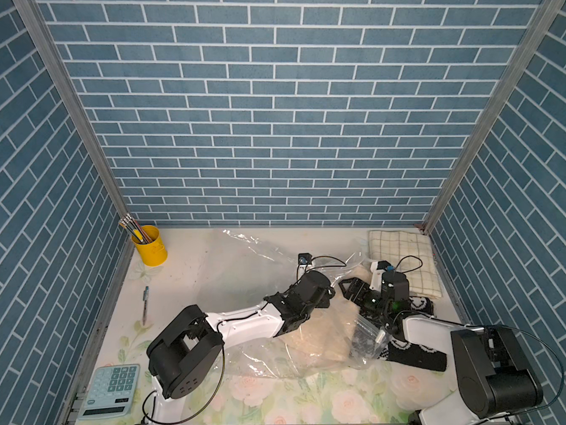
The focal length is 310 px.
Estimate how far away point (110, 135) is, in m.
0.968
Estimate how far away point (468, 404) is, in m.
0.489
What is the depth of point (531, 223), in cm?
78.7
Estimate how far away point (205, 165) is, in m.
1.055
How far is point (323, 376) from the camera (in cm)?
86.5
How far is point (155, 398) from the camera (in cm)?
55.0
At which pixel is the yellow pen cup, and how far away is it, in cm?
(153, 253), 105.3 cm
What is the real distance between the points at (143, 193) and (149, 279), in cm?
32.1
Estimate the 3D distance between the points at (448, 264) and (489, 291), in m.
0.226
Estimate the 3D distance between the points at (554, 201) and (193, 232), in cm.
108.5
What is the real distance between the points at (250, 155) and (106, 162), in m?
0.477
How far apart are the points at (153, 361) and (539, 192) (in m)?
0.944
